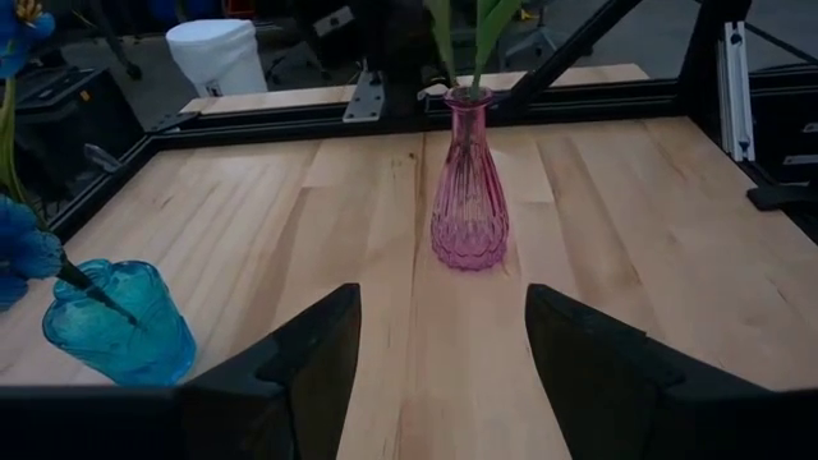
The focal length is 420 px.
Compared with the jaws, the pink vase at <469, 215> is off to the right.
In the gripper's forward direction, the gap from the tips to the pink vase at <469, 215> measures 21.2 cm.
